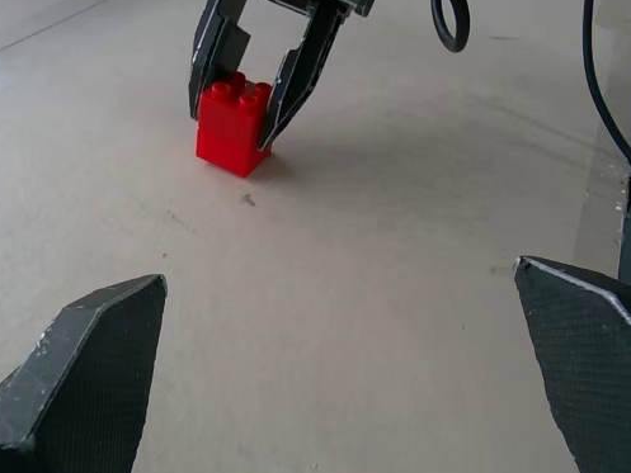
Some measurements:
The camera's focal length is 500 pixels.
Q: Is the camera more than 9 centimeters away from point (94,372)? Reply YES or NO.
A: NO
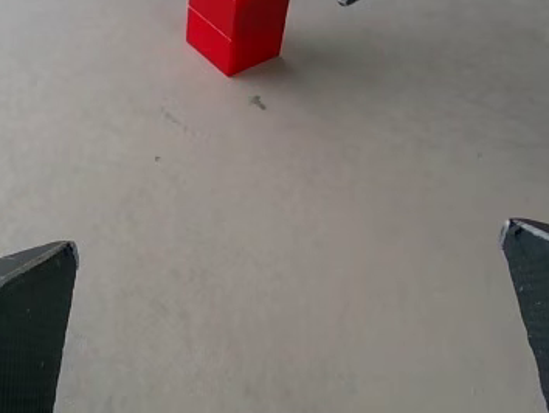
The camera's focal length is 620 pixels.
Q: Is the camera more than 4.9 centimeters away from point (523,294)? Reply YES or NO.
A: YES
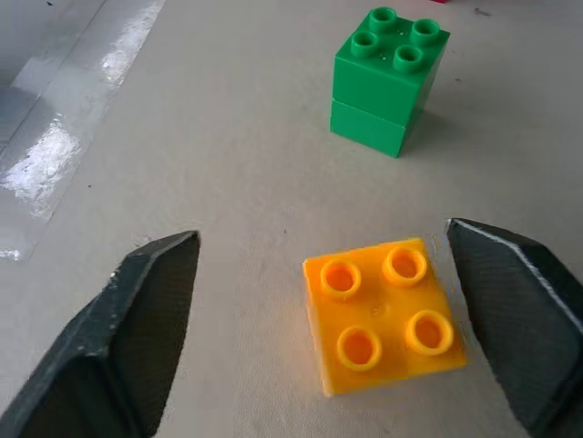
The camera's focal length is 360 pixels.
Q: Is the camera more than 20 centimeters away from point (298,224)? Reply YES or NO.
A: NO
